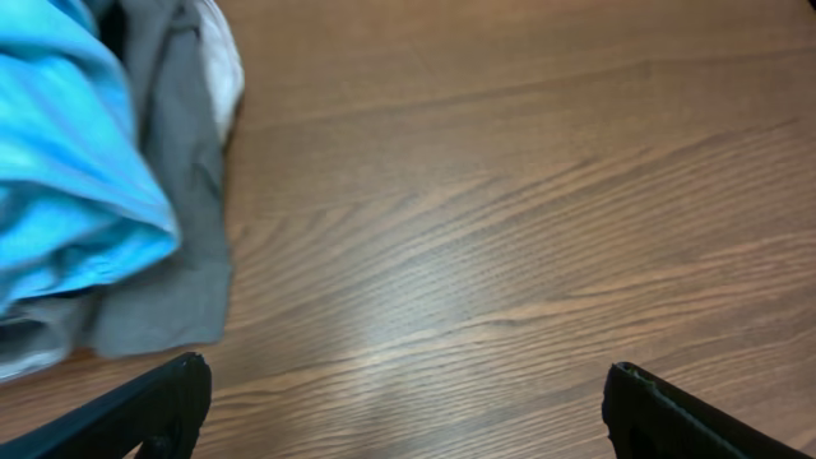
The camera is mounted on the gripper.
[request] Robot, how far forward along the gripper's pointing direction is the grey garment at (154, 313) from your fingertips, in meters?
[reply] 0.14
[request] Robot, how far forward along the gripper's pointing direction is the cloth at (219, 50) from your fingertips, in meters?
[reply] 0.32
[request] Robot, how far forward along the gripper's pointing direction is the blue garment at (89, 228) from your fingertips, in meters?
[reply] 0.10
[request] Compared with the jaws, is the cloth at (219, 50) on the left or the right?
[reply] left
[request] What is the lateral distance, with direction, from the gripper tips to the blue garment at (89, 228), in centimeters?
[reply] 14 to the left
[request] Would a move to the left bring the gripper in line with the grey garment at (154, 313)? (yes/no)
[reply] Yes.
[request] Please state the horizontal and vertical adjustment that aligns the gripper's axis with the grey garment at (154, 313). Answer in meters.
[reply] 0.16 to the left / 0.09 down
